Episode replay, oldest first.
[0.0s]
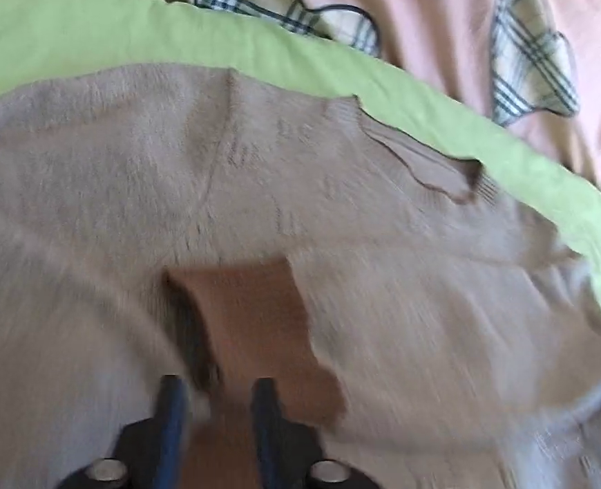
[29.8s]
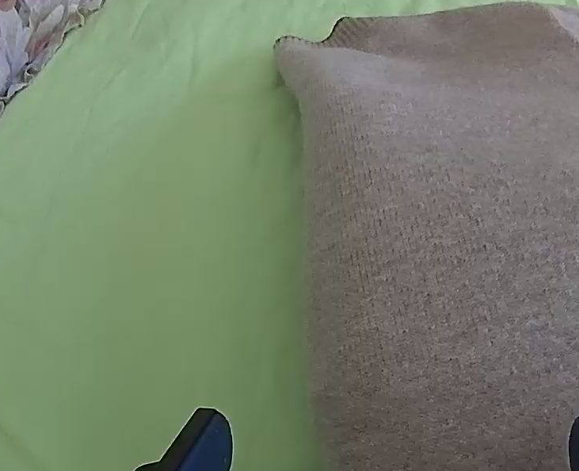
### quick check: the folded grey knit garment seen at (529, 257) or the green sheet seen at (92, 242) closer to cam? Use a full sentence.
Of the folded grey knit garment seen at (529, 257) and the green sheet seen at (92, 242), the shallower in depth is the folded grey knit garment.

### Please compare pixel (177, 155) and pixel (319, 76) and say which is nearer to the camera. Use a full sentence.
Checking pixel (177, 155) against pixel (319, 76), the one with less depth is pixel (319, 76).

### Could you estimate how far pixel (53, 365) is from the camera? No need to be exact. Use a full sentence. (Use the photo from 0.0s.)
The estimated depth of pixel (53, 365) from the camera is 11cm.

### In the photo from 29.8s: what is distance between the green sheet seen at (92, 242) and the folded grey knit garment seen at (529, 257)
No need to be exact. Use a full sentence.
Measured point to point, the green sheet seen at (92, 242) and the folded grey knit garment seen at (529, 257) are 24cm apart.

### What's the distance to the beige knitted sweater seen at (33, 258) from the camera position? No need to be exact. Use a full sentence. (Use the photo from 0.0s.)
The depth at the beige knitted sweater seen at (33, 258) is 13cm.

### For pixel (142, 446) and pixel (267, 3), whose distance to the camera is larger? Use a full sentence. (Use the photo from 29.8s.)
Between pixel (142, 446) and pixel (267, 3), the object deeper in the scene is pixel (267, 3).

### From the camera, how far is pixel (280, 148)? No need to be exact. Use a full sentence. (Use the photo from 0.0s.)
The depth at pixel (280, 148) is 27cm.

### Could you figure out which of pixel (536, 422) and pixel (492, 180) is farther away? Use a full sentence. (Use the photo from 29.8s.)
Between pixel (492, 180) and pixel (536, 422), the one that lies farther from the camera is pixel (492, 180).

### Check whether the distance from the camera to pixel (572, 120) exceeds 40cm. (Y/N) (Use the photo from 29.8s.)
N

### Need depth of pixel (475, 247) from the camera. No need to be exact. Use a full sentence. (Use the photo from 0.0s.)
Pixel (475, 247) lies at roughly 33cm from the camera.

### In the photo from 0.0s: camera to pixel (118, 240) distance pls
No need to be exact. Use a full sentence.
As far as I can tell, pixel (118, 240) is 18cm from the camera.

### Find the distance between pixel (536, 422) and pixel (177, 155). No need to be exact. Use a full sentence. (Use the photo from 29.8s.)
The 3D distance between pixel (536, 422) and pixel (177, 155) comes to 26cm.

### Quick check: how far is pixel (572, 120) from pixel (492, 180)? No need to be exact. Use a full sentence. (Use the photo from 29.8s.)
The distance separating pixel (572, 120) and pixel (492, 180) is roughly 6cm.

